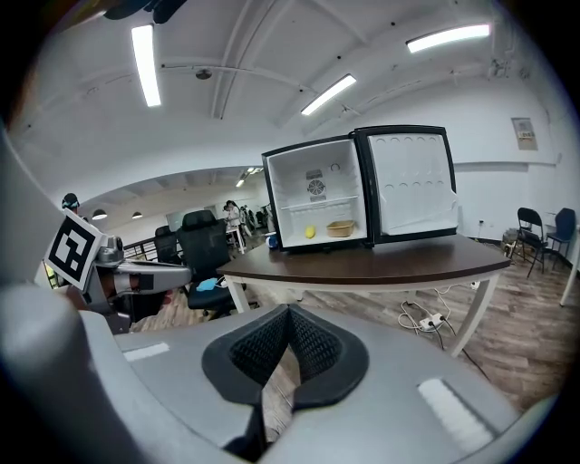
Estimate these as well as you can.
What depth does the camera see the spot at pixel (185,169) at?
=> 2.22 m
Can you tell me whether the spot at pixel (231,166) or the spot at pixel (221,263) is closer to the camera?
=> the spot at pixel (221,263)
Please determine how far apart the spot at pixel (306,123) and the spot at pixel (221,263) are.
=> 4.03 m
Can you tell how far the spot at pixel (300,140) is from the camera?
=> 3.71 m
